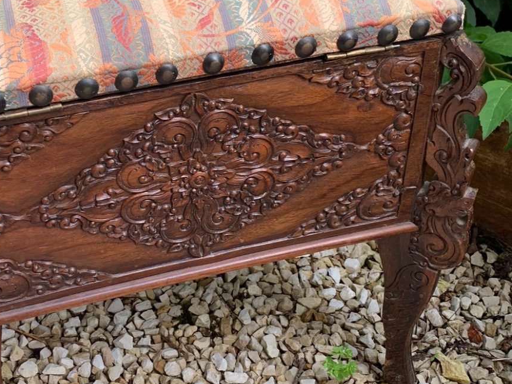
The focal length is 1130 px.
**Estimate depth: the carved floral medallion seen at (194, 175). Use a full sentence.**
The carved floral medallion seen at (194, 175) lies at roughly 0.973 meters from the camera.

**Distance, the carved floral medallion seen at (194, 175) to the carved wooden stool seen at (158, 122)? Use a full sentence.**
As the crow flies, the carved floral medallion seen at (194, 175) to the carved wooden stool seen at (158, 122) is 0.066 meters.

**What's the camera's distance to the stool front panel seen at (180, 175)? Use a full sentence.**
As far as I can tell, the stool front panel seen at (180, 175) is 0.970 meters from the camera.

**From this vantage point, how far off is the carved wooden stool seen at (158, 122)? Use a full sentence.**
From the viewpoint of this photo, the carved wooden stool seen at (158, 122) is 0.935 meters away.

**By what amount is the spot at (434, 258) deeper than the upholstered seat cushion seen at (139, 2)? Use a full sentence.**
In this image, the spot at (434, 258) is behind the upholstered seat cushion seen at (139, 2) by roughly 0.156 meters.

**What's the 3D distance the upholstered seat cushion seen at (139, 2) to the stool front panel seen at (180, 175)? Use a full sentence.**
The real-world distance between the upholstered seat cushion seen at (139, 2) and the stool front panel seen at (180, 175) is approximately 0.152 meters.

**How far does the spot at (284, 108) lie from the point of view of this shot? Use a full sentence.**
From the lens, the spot at (284, 108) is about 0.962 meters away.

**How far does the spot at (337, 114) lie from the point of view of this shot? Use a full sentence.**
The spot at (337, 114) has a depth from the camera of 0.979 meters.

